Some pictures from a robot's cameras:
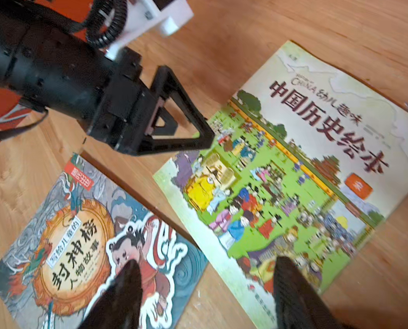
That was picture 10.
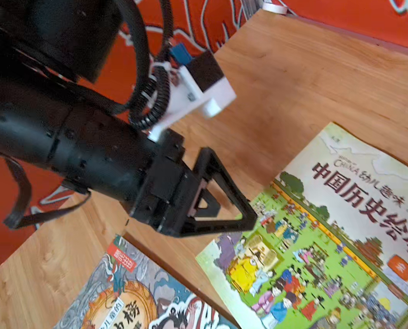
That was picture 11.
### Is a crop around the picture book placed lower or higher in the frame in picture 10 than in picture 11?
Higher.

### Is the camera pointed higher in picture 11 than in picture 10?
Yes.

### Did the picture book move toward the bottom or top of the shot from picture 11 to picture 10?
Top.

